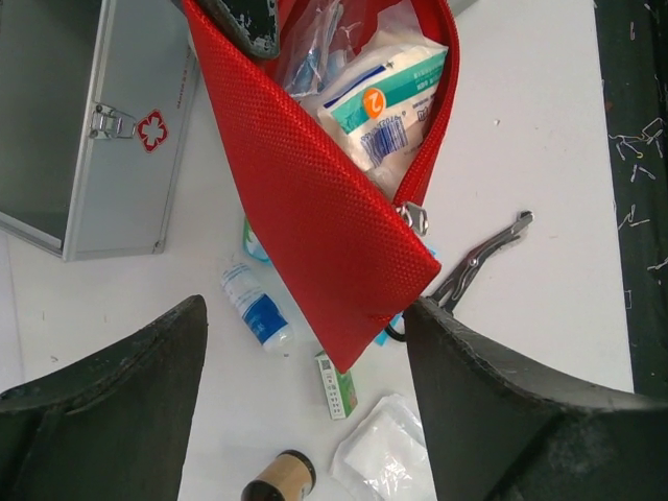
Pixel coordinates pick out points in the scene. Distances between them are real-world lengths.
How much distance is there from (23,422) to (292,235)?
0.294ft

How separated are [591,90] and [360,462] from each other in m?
0.342

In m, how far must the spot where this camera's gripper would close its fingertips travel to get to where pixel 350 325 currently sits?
0.020

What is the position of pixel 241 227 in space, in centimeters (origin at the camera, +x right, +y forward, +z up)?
(-9.2, 44.2, 2.3)

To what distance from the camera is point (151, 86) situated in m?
0.403

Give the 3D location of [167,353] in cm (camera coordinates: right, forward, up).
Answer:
(-4.0, 10.4, -2.4)

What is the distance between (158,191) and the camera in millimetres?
449

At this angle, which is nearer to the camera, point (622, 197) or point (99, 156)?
point (622, 197)

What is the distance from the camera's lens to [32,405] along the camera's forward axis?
60 mm

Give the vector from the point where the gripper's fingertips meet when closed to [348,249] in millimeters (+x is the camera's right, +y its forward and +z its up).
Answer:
(13, -25, 19)

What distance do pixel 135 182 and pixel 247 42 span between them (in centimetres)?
33.1

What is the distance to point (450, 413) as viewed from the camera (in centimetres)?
10.2

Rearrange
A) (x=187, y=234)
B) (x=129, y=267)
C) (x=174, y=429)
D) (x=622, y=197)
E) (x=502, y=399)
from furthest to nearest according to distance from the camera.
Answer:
1. (x=129, y=267)
2. (x=187, y=234)
3. (x=622, y=197)
4. (x=174, y=429)
5. (x=502, y=399)

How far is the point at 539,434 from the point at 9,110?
54.5 centimetres

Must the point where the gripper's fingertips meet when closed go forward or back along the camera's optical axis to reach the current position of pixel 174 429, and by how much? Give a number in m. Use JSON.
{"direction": "back", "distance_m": 0.039}

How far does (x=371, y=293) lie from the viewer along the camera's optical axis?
0.133 m

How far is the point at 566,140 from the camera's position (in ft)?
1.086

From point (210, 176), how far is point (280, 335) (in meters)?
0.178

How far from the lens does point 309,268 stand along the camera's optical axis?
142mm

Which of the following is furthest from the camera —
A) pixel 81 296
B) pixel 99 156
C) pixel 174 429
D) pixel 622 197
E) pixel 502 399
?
pixel 81 296

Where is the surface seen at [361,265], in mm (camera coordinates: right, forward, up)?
(7, 126, -4)

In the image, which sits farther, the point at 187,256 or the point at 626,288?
the point at 187,256

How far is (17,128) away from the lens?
0.449 metres

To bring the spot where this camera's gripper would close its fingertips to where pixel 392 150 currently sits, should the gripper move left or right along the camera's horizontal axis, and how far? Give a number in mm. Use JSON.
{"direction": "right", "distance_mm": 30}

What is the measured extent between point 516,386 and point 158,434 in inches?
2.94

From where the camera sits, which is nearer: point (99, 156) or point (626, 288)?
point (626, 288)

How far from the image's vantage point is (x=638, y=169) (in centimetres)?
32.0
